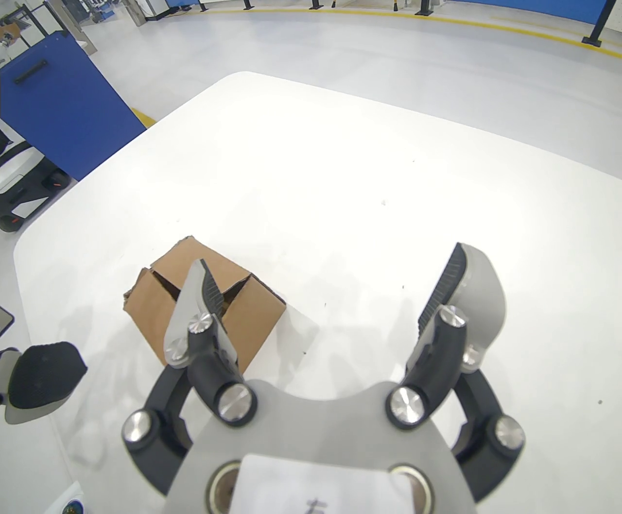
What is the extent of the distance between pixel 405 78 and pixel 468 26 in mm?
1044

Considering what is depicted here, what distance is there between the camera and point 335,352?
206mm

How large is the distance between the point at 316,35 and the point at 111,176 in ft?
9.174

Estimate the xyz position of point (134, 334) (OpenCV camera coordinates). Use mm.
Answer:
(-202, 98, 244)

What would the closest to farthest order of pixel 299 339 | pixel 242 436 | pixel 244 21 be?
1. pixel 242 436
2. pixel 299 339
3. pixel 244 21

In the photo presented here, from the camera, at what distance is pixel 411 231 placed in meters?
0.256

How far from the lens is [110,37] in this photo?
3530 millimetres

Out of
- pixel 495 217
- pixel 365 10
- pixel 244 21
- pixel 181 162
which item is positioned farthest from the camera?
pixel 244 21

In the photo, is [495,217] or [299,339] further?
[495,217]

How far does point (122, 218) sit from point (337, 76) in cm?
198.5

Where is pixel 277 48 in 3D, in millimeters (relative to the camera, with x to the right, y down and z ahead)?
(-409, -1987, 2296)

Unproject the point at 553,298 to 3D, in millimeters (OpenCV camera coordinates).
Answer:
(208, 48, 198)

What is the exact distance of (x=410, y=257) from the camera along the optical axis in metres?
0.241

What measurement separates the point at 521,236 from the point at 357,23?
3.085m

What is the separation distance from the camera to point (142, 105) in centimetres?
217.6

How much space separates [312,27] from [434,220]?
321.3cm

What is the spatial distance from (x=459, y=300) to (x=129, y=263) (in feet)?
1.212

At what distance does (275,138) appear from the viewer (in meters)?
0.384

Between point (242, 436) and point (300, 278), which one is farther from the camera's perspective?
point (300, 278)

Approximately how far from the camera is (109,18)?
3.622 metres

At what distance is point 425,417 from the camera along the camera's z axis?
2.10 inches

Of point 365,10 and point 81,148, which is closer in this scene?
point 81,148

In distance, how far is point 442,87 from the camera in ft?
4.951
